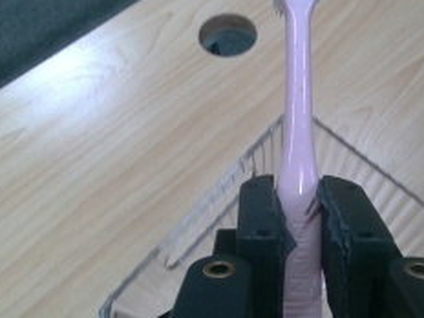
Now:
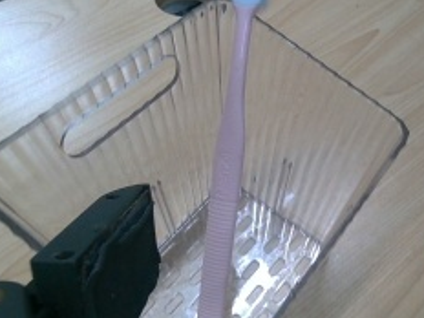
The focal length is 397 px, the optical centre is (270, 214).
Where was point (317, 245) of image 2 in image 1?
hidden
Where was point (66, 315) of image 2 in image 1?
on the gripper
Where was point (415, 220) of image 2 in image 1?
out of view
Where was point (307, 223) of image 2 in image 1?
hidden
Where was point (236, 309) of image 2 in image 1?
out of view
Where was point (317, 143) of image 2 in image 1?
hidden
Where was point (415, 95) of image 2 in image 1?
out of view
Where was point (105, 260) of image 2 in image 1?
on the gripper
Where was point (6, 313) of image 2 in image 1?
on the gripper
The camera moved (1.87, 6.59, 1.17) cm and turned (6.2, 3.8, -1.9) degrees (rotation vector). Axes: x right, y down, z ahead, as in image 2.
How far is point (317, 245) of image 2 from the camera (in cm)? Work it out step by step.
Same point in image 1: hidden, so can't triangulate
Depth ~ 22.9 cm
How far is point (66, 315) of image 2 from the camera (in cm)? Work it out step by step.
Same point in image 1: it moves with the camera, so can't triangulate
Depth ~ 7.2 cm
